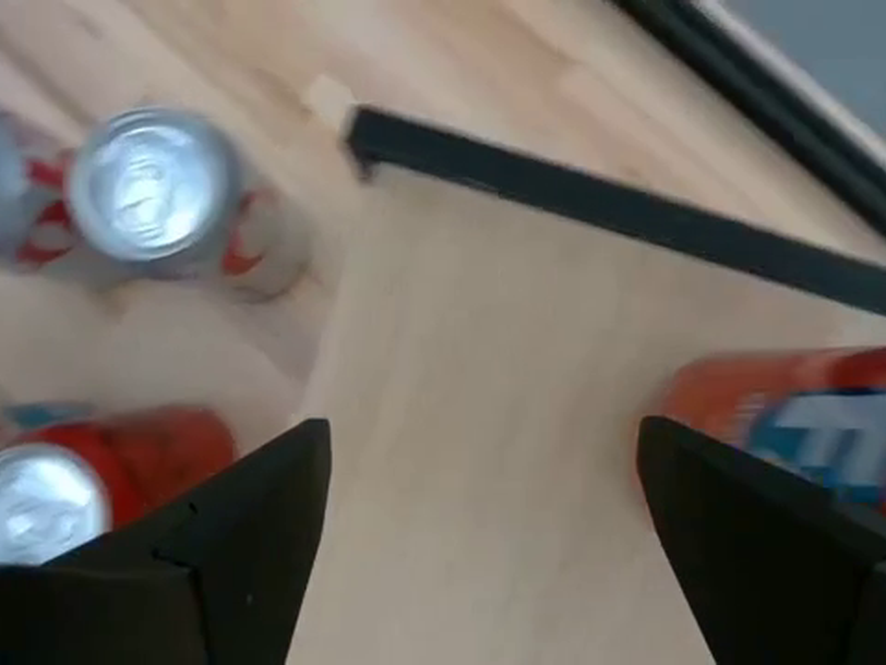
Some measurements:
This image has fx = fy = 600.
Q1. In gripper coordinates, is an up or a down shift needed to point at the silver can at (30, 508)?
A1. Move the gripper down.

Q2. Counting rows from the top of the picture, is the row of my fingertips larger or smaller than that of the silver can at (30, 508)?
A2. The row number is smaller for the fingertips.

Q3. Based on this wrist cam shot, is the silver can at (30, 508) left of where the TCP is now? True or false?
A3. True

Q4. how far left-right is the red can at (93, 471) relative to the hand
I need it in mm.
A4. My estimate is 130 millimeters to the left.

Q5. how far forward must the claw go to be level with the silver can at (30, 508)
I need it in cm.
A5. Looks like 7.6 centimeters.

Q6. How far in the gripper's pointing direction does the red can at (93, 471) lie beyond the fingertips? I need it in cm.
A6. About 8.3 centimeters along the axis.

